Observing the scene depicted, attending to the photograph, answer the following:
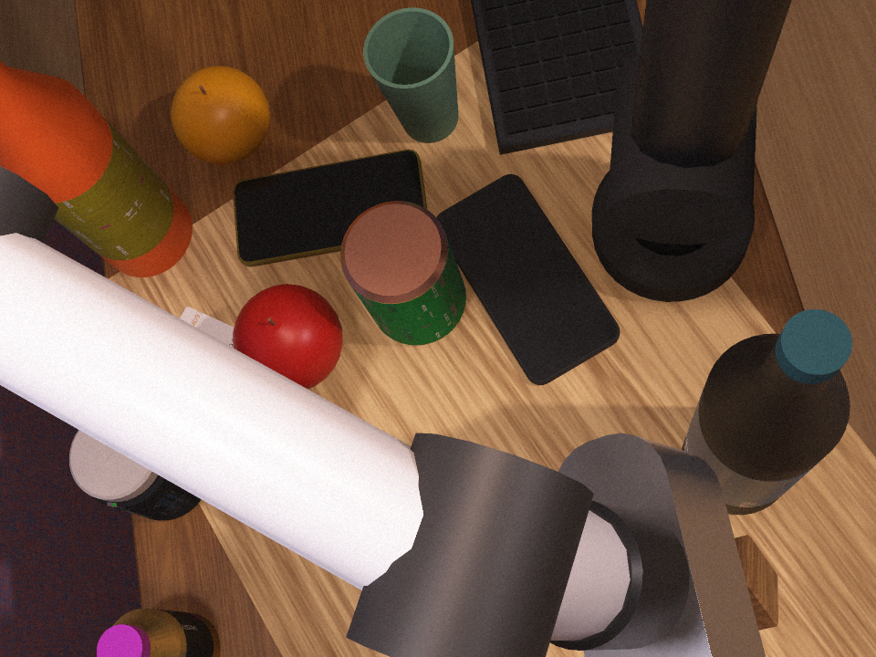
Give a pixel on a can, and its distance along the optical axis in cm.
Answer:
(404, 272), 71.4 cm

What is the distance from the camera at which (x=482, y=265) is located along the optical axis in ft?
2.678

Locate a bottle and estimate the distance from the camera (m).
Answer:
[773,409], 0.532 m

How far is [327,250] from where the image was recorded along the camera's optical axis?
33.09 inches

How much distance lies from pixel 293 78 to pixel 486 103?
0.166 metres

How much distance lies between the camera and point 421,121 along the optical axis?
819mm

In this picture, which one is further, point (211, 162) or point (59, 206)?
point (211, 162)

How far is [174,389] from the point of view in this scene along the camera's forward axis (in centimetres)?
35.9

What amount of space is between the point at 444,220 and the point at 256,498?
50.0cm

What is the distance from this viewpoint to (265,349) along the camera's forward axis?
75.5cm

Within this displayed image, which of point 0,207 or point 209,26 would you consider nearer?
point 0,207

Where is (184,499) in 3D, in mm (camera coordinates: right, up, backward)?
(-182, -123, -773)

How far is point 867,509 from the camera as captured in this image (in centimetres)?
73.3

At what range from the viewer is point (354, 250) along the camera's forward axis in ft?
2.376

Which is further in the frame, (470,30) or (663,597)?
(470,30)

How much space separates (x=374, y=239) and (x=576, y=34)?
0.267 m

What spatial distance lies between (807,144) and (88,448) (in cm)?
112.6

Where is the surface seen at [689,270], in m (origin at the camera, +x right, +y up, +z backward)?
(0.179, 0.041, -0.764)

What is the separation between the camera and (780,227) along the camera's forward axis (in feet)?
4.799
